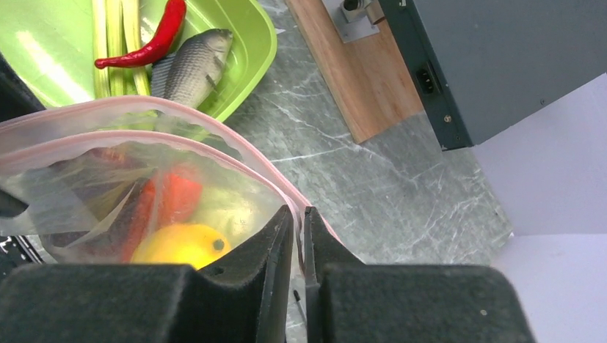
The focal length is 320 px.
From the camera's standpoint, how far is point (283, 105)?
498 mm

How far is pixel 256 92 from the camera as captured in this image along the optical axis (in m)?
0.48

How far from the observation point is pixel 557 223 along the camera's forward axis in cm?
63.3

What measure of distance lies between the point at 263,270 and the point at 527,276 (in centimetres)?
69.3

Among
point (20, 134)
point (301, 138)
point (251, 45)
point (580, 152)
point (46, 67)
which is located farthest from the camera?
point (580, 152)

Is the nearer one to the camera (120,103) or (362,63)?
(120,103)

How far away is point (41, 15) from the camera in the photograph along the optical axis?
14.59 inches

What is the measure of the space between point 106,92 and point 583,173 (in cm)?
75.8

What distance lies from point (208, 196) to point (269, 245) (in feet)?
0.33

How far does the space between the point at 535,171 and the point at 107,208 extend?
2.354ft

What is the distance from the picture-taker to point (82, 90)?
1.223 ft

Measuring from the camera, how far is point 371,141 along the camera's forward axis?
56.6 cm

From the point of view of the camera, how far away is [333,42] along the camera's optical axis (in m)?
0.56

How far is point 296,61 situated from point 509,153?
472 mm

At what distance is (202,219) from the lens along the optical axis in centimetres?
19.2

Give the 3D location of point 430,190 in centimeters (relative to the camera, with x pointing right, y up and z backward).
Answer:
(24.6, -3.8, -61.0)

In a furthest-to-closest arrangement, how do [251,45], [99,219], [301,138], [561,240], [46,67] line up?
[561,240] → [301,138] → [251,45] → [46,67] → [99,219]

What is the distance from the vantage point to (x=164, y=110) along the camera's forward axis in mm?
157

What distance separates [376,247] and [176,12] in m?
0.45

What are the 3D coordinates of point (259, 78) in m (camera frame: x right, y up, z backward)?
(-0.055, 0.116, -0.397)

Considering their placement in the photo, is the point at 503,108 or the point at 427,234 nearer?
the point at 503,108

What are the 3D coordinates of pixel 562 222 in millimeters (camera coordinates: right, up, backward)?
(522, -103, -624)

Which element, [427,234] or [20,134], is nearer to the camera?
[20,134]
